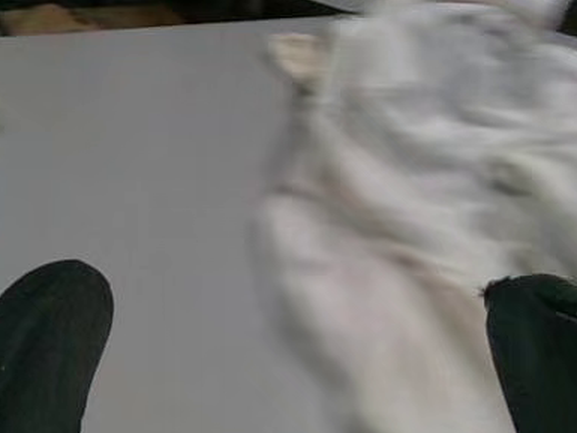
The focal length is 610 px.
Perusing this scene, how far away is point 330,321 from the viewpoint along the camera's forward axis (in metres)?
0.24

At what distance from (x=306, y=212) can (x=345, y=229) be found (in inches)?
1.09

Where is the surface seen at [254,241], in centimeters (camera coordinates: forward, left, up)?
(31.1, 1.8, -1.3)

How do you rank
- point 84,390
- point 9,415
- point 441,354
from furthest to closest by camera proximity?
point 441,354 → point 84,390 → point 9,415

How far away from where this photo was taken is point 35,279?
0.08 meters

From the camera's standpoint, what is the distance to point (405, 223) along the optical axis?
0.920ft

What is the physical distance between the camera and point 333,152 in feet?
1.06

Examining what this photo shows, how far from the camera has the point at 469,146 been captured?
321 millimetres

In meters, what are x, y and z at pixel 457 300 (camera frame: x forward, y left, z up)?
(0.250, -0.068, -0.034)

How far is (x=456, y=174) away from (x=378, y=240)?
6.0 cm

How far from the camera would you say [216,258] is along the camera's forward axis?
29.3 centimetres

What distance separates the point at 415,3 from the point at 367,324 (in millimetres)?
221

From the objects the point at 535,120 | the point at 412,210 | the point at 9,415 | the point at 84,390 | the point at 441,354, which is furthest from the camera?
the point at 535,120

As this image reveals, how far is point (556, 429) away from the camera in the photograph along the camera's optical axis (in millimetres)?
81

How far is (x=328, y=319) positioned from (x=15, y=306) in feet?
0.58

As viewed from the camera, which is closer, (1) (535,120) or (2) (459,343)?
(2) (459,343)

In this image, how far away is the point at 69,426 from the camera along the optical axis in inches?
3.18

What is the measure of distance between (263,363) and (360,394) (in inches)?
1.56

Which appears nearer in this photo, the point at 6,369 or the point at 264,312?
the point at 6,369

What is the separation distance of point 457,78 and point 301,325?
176 millimetres

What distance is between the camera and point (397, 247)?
0.904ft

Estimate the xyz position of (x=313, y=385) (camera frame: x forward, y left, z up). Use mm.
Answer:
(223, -9, -63)
